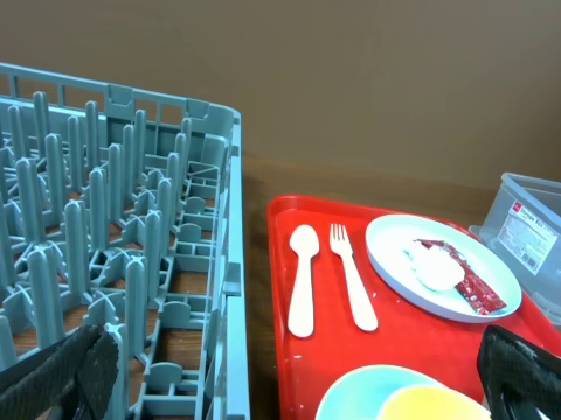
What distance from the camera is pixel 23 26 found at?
482 mm

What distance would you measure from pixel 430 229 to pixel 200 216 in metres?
0.306

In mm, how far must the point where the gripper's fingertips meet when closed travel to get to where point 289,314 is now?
242

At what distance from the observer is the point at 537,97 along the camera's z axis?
646 mm

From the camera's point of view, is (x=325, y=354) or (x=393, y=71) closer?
(x=325, y=354)

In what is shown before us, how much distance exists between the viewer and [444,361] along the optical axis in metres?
0.326

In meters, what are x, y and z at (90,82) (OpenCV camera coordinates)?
(-0.224, -0.151, 0.456)

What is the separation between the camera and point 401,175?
694 mm

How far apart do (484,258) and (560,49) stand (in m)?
0.411

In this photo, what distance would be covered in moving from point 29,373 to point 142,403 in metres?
0.184

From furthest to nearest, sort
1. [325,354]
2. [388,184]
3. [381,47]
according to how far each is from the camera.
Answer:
[388,184], [381,47], [325,354]

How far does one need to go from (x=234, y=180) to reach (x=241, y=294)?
13.6 centimetres

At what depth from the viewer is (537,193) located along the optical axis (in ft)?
1.713

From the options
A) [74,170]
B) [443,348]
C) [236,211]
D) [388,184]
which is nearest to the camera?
[236,211]

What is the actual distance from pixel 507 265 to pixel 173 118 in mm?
472

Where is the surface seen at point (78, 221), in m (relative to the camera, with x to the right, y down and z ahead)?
(-0.136, 0.008, 0.262)

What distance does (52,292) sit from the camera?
0.225m

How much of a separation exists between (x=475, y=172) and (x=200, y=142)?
1.725 feet

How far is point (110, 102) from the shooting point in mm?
470

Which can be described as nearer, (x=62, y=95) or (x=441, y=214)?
(x=62, y=95)

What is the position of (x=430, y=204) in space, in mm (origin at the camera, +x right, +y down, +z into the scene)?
(248, -9, 615)

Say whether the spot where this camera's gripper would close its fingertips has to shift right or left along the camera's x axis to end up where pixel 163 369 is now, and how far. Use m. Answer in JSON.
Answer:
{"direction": "left", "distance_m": 0.077}

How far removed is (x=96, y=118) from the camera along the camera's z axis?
43.1 centimetres

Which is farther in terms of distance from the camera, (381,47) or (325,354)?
(381,47)

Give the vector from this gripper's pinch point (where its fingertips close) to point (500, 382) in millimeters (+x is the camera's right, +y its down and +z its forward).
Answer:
(46, 5, -12)

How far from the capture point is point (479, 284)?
41.3 centimetres

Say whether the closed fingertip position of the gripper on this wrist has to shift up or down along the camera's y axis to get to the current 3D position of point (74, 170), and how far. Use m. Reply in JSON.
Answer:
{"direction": "up", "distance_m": 0.075}
